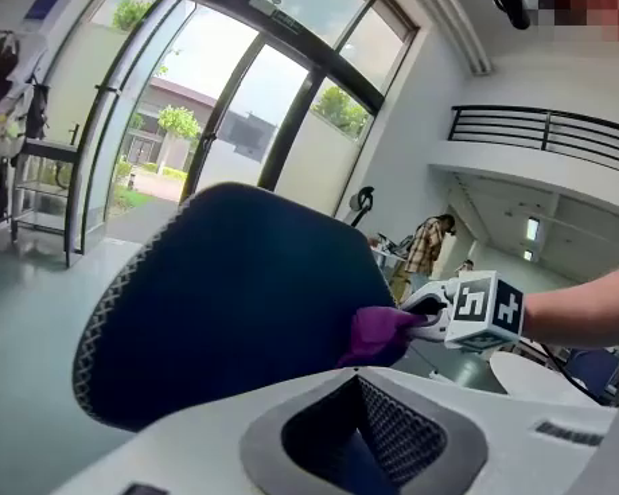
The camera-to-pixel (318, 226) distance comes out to 28.9cm.
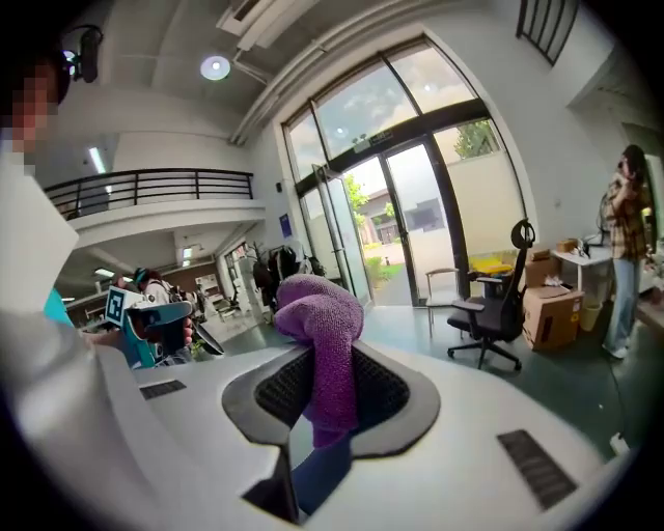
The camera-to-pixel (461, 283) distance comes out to 179.4cm.
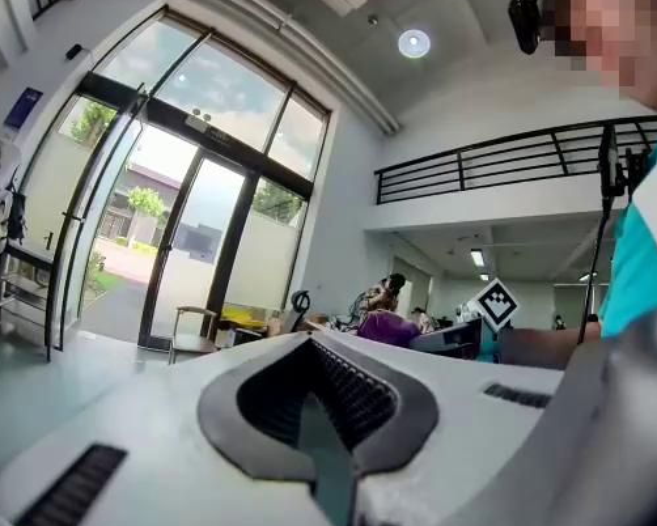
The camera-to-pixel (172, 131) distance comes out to 154.6cm.
